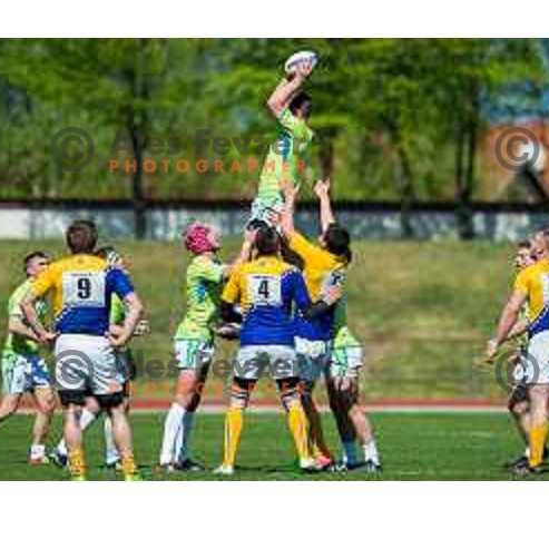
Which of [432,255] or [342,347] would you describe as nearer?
[342,347]

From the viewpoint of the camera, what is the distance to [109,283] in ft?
55.6

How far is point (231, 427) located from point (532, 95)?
91.7 ft

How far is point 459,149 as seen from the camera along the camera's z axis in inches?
1790

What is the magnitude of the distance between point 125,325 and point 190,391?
8.01 ft

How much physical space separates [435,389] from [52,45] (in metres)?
12.8

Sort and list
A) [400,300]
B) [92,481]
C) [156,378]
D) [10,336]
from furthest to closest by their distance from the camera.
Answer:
[400,300]
[156,378]
[10,336]
[92,481]

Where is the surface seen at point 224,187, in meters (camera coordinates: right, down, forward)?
(-1.08, -1.86, 44.93)

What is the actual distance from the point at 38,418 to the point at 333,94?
24.1 meters

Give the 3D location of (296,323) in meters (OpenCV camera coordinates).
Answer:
(0.20, 0.43, 18.55)

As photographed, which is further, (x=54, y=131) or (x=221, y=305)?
(x=54, y=131)

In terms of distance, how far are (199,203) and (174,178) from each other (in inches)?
87.4

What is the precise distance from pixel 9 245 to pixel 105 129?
345 cm

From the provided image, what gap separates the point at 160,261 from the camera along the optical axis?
41.5 metres

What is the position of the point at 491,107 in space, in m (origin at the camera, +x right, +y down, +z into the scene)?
(4.73, -3.64, 45.57)

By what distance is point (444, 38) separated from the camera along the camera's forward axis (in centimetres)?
4369

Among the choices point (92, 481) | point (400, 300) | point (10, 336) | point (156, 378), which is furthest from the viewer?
point (400, 300)

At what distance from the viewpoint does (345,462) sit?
19.0 meters

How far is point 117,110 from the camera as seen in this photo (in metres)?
43.1

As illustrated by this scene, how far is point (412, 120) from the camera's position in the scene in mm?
45270

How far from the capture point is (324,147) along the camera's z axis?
44.0 metres

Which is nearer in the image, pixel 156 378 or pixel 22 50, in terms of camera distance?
pixel 156 378

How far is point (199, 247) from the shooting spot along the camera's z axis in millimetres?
18910
